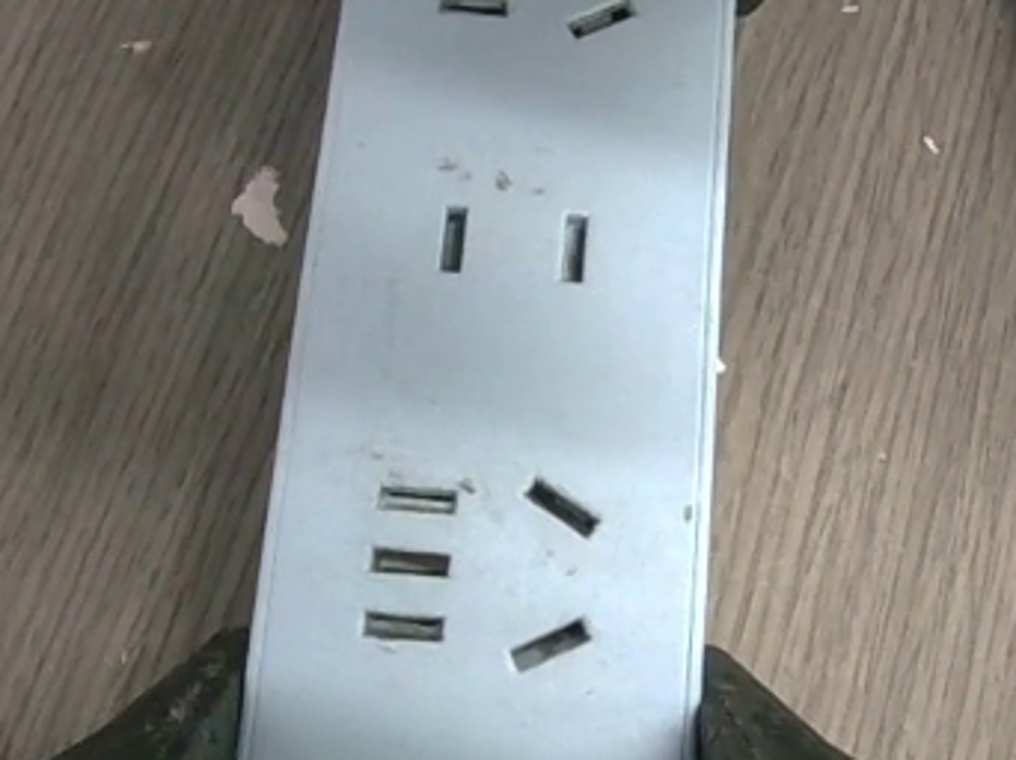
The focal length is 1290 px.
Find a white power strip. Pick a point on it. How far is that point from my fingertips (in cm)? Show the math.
Where the fingertips would meet: pixel (462, 667), depth ≈ 14.9 cm
White power strip: pixel (488, 521), depth ≈ 12.6 cm
Ahead = object depth - fingertip depth = 12.6 - 14.9 = -2.3 cm
Right of the fingertips ≈ 0.3 cm
Down from the fingertips ≈ -1.7 cm
Distance = √(ahead² + right² + down²) = √((-2.3)² + 0.3² + (-1.7)²) = 2.9 cm
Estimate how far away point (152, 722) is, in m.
0.11
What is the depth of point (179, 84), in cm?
16.7
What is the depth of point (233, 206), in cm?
16.5
